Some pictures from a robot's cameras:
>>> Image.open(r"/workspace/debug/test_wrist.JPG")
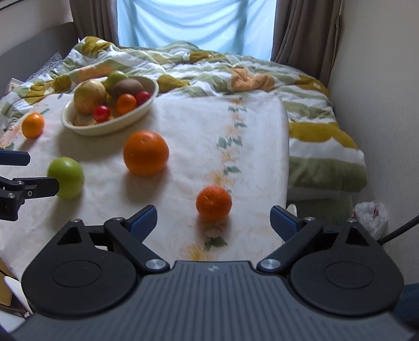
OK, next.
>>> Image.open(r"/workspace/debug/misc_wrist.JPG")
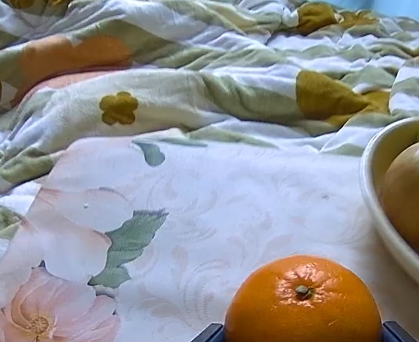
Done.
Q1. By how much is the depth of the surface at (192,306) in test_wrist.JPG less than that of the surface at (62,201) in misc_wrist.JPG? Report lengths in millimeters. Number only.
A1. 251

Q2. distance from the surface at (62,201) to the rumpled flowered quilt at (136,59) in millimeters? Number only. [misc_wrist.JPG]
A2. 587

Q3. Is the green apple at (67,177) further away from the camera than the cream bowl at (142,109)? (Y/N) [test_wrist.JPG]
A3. N.

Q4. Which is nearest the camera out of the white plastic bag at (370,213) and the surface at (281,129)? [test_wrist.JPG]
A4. surface at (281,129)

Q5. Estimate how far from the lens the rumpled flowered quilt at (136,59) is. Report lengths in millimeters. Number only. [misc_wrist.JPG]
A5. 822

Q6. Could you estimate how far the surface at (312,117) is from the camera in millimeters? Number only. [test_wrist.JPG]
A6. 676

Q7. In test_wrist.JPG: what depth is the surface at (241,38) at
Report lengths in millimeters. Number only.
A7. 1271

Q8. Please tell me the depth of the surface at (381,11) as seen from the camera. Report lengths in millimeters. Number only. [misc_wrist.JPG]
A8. 1359

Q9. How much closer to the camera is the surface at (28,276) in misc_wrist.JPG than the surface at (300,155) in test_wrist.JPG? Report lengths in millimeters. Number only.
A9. 201

